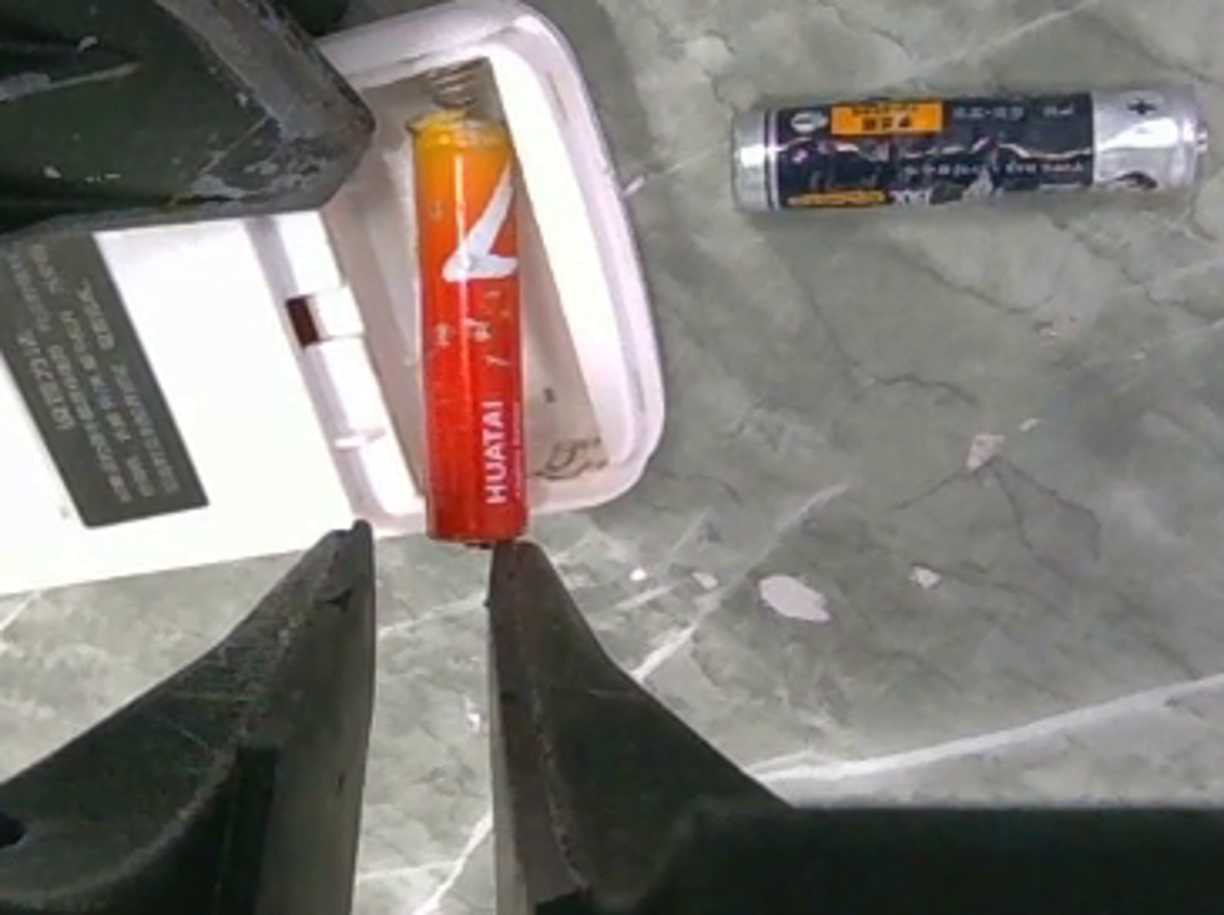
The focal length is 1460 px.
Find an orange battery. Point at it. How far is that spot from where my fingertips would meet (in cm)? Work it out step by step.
Where the fingertips would meet: pixel (425, 565), depth ≈ 14.9 cm
Orange battery: pixel (471, 306), depth ≈ 14.2 cm
Ahead = object depth - fingertip depth = 14.2 - 14.9 = -0.7 cm
Right of the fingertips ≈ 0.5 cm
Down from the fingertips ≈ -2.6 cm
Total distance = sqrt(ahead^2 + right^2 + down^2) = sqrt((-0.7)^2 + 0.5^2 + (-2.6)^2) = 2.7 cm
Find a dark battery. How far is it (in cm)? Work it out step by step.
Pixel: (846, 152)
Edges: (737, 159), (1206, 136)
Apparent size = sqrt((1206 - 737)^2 + (159 - 136)^2) = 470 px
Actual size ≈ 4.2 cm
Depth = focal length * actual size / apparent size = 1460 * 4.2 / 470 = 13.0 cm
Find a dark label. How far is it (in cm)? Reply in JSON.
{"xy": [45, 289], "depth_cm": 15.6}
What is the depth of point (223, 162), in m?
0.133
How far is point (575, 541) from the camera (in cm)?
17.5
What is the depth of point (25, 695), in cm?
21.1
